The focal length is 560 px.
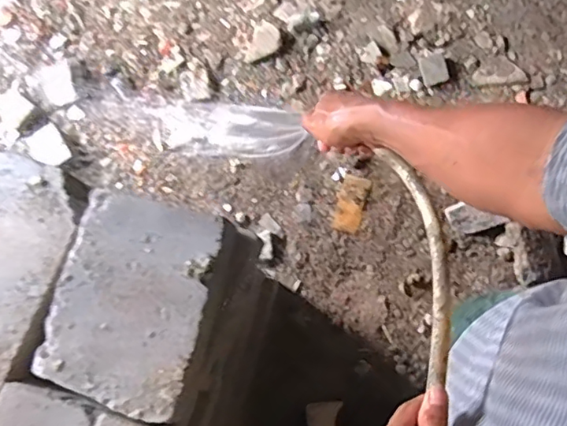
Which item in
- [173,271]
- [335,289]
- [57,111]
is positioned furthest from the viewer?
[57,111]

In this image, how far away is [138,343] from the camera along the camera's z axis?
0.822 metres

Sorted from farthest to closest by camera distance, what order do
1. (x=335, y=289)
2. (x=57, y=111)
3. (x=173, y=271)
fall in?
1. (x=57, y=111)
2. (x=335, y=289)
3. (x=173, y=271)

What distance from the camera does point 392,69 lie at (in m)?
1.389

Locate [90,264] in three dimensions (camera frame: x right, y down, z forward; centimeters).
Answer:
(-25.9, 7.3, 85.0)

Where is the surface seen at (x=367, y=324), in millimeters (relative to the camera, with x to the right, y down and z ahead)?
(198, 256, 1267)

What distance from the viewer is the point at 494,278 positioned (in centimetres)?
123.1

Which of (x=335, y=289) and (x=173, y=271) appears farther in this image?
(x=335, y=289)

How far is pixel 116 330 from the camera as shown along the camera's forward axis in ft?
2.718

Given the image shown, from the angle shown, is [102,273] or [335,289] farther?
[335,289]

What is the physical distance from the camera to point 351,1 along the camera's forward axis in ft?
4.723

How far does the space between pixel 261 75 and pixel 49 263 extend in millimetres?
745

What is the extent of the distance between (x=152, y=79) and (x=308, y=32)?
40.0cm

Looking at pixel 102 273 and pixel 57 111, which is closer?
pixel 102 273

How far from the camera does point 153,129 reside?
1.446m

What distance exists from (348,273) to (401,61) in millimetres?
546

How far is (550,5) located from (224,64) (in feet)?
2.747

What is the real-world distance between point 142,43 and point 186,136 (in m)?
0.276

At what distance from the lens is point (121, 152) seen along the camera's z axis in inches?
56.82

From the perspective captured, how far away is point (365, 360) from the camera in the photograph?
1.251 metres

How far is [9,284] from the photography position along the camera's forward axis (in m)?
0.877

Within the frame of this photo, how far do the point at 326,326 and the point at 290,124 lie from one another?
2.215 feet

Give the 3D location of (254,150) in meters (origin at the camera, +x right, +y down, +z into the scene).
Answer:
(-0.030, -0.078, 0.732)
